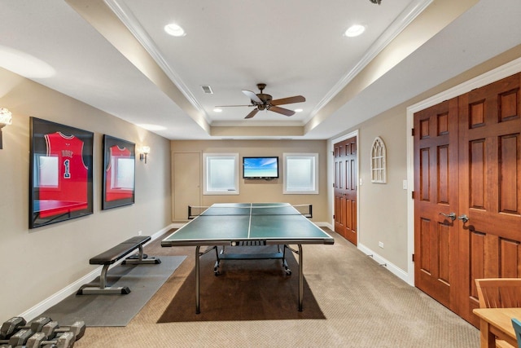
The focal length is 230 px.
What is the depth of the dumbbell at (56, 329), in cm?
198.8
